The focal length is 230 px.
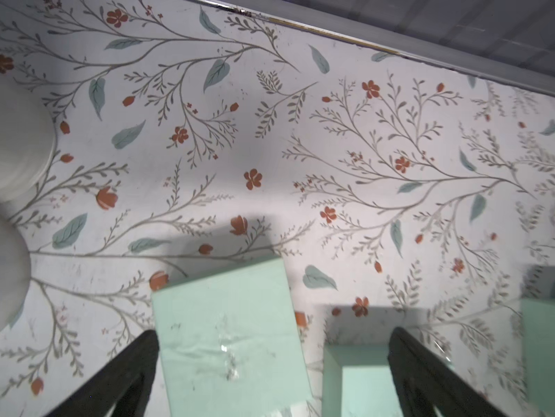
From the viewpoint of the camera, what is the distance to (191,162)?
19.8 centimetres

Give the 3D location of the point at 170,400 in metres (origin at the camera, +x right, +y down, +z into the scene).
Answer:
(-0.068, 0.114, 0.146)

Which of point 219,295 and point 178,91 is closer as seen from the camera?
point 219,295

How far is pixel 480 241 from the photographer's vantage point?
0.787 feet

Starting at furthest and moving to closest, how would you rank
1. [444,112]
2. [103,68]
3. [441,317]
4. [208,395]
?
1. [444,112]
2. [441,317]
3. [103,68]
4. [208,395]

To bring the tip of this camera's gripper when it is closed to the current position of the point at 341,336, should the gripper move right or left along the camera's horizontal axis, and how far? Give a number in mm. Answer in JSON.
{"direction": "right", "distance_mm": 58}

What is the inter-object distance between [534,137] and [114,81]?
430 millimetres

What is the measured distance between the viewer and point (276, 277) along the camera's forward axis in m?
0.165

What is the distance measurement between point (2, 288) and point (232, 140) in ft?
0.645

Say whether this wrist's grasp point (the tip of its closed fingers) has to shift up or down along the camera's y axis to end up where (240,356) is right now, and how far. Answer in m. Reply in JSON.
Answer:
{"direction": "down", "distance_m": 0.042}

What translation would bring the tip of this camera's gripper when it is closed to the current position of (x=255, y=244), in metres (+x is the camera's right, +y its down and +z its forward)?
(-0.016, -0.022, 0.105)

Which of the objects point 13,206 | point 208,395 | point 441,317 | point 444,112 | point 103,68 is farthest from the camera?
point 444,112

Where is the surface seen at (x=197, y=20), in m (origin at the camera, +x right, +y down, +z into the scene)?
(-0.074, -0.161, 0.212)

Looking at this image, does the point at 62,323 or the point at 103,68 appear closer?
the point at 62,323

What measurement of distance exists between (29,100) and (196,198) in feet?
0.467

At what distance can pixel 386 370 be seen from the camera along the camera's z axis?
0.565 feet

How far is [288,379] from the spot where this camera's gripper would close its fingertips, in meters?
0.087

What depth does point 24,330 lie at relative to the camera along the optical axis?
164 mm

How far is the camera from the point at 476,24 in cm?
25.6

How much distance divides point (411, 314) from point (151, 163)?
0.861 ft

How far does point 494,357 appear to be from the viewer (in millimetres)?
229

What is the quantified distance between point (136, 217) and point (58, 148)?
0.260ft

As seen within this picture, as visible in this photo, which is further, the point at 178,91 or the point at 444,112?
the point at 444,112

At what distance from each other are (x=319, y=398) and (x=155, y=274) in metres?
0.167

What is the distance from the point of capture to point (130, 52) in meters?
0.198

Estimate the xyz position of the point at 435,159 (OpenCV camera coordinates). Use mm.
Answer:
(160, -47, 241)

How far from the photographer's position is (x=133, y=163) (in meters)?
0.189
